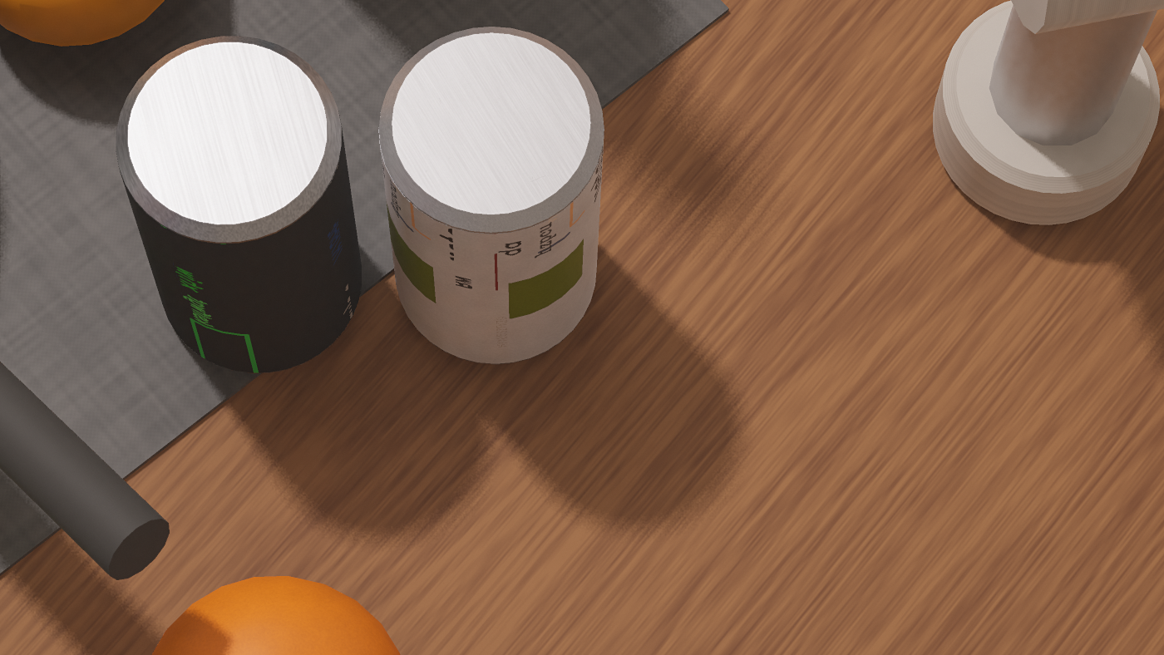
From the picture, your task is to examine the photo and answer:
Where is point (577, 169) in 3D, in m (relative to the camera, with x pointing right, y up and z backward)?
(-0.001, 0.046, -0.889)

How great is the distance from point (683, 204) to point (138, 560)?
0.25 m

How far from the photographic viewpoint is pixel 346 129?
102.5 cm

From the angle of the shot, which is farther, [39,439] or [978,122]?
[978,122]

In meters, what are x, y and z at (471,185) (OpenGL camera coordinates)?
(-0.032, 0.041, -0.886)

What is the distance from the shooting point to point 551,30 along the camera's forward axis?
1.04 meters

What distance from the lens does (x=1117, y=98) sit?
0.98 meters

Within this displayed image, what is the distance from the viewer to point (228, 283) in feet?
3.00

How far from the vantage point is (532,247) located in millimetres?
903

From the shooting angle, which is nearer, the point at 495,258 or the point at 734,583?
the point at 495,258

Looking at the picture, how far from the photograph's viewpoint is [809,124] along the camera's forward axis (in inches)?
40.58

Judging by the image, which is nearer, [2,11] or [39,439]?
[39,439]

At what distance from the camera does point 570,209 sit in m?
0.89

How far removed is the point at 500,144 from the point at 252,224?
76mm

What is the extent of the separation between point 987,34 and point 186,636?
1.079ft

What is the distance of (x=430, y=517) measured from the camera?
98.1 centimetres

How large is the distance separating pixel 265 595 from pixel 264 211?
0.11 metres
